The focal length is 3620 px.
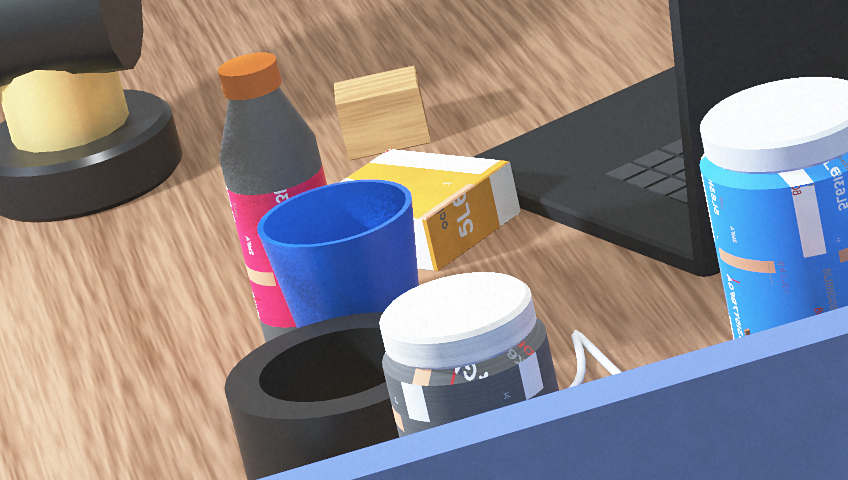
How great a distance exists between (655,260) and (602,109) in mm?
196

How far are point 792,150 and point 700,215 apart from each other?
0.21 metres

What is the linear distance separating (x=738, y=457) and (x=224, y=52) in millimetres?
1140

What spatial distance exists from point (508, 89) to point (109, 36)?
0.24 meters

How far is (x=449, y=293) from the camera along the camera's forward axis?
152.4 centimetres

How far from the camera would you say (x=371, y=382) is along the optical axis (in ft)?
5.74

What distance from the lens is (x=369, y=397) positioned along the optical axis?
166.4 centimetres

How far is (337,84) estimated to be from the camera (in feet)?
6.86

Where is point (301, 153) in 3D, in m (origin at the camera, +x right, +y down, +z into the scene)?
(-0.061, -0.043, 1.810)

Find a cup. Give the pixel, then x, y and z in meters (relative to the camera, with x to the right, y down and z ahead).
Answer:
[342, 248], at (-0.039, 0.004, 1.745)

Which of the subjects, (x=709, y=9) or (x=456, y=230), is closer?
(x=709, y=9)

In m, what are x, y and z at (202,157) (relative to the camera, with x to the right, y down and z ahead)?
(-0.131, -0.049, 2.132)

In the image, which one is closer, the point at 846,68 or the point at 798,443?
the point at 798,443

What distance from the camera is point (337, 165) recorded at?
6.806ft

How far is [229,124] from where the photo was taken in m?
1.81

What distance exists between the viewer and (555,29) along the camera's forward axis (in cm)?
220.6

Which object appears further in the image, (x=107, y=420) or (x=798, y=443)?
(x=107, y=420)

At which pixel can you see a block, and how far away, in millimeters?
(381,112), 2067 millimeters

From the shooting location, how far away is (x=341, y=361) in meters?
1.75
